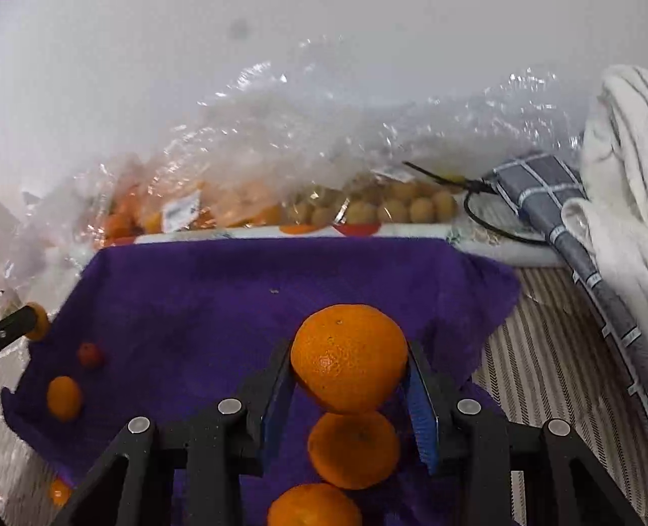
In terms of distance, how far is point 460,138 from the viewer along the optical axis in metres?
0.207

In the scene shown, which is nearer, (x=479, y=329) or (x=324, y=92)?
(x=479, y=329)

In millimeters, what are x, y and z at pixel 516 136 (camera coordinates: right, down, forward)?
(130, -89, 170)

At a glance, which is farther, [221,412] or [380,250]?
[380,250]

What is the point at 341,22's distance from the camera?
23.8 cm

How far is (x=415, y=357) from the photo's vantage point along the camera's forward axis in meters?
0.100

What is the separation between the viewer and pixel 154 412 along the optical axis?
0.540 feet

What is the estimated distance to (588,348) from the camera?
0.147 metres

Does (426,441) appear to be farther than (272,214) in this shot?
No

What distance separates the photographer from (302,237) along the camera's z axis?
8.72 inches

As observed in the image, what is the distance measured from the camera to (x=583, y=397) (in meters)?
0.125

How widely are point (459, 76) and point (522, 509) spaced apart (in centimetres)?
35.4

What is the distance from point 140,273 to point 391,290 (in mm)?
224

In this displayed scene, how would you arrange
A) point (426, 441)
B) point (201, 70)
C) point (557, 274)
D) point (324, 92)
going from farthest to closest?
point (201, 70) > point (324, 92) > point (557, 274) > point (426, 441)

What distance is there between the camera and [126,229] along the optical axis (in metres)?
0.319

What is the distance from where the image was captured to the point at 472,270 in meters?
0.182

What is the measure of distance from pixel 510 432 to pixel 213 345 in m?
0.186

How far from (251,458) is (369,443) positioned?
66 mm

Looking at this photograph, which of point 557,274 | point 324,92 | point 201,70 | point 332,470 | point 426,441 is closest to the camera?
point 426,441

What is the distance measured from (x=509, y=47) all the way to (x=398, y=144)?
0.188 metres

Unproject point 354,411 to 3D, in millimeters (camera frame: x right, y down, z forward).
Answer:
(10, 51, 97)

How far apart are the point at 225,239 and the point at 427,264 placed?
0.501 ft

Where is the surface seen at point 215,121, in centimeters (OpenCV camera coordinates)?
(-12.1, -15.4, 30.1)
